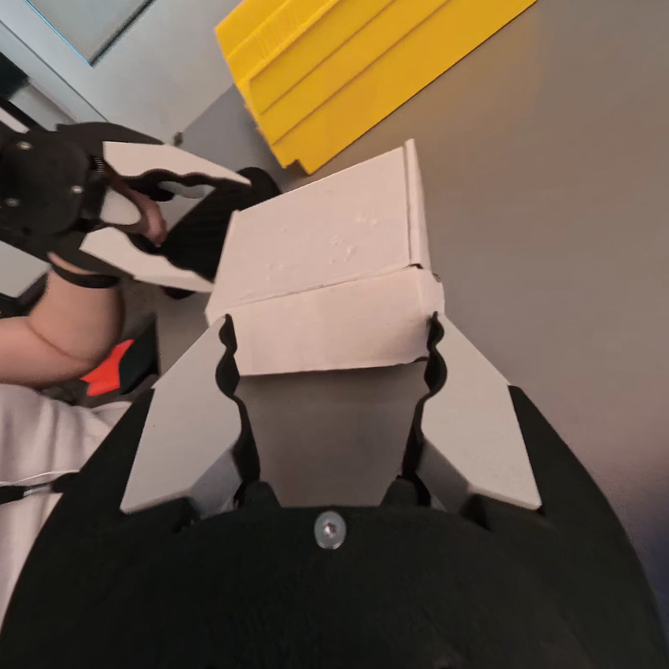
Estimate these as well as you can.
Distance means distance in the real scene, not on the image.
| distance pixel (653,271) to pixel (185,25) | 115.7 in |
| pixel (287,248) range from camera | 7.5 in |
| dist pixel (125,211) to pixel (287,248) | 6.2 in |
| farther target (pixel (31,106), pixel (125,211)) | Pixel (31,106) |
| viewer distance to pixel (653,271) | 5.8 in |
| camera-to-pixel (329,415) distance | 7.7 in |
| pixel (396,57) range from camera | 10.0 in |
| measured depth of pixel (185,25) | 74.6 in |
